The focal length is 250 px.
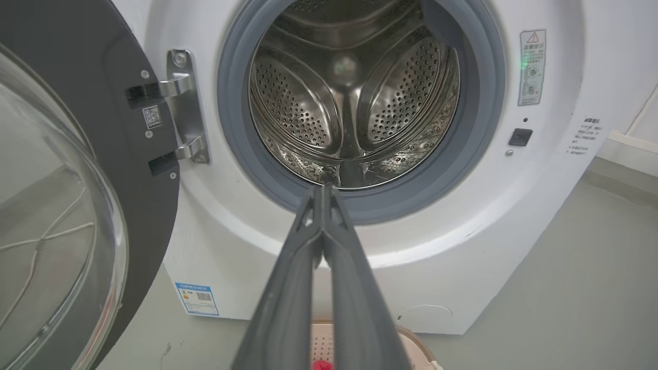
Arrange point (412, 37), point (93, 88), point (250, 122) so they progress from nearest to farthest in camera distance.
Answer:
point (93, 88) → point (250, 122) → point (412, 37)

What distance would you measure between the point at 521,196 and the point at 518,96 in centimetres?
13.6

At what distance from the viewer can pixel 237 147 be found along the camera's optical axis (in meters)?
0.34

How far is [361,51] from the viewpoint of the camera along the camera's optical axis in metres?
0.61

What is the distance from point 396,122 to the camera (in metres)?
0.71

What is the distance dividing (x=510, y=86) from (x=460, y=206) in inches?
6.90

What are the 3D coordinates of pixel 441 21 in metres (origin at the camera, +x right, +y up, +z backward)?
(0.134, 0.183, -0.289)

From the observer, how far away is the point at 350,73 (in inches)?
25.13

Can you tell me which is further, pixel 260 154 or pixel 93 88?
pixel 260 154

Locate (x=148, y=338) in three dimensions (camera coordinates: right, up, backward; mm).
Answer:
(-376, -340, -519)

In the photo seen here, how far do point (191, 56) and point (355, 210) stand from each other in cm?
29.4

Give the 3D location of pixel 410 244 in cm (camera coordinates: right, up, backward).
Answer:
(13.9, -11.0, -41.9)

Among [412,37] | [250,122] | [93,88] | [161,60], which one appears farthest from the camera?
[412,37]

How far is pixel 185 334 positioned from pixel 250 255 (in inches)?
11.47

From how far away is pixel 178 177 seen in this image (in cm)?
30.3

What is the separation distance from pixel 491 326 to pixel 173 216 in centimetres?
71.4

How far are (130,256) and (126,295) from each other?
0.05 m

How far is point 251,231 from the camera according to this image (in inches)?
16.26

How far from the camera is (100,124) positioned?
0.21 meters

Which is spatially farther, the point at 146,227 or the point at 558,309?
the point at 558,309

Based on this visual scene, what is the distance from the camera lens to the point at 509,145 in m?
0.32

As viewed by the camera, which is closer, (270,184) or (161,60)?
(161,60)

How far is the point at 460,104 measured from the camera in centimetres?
33.9
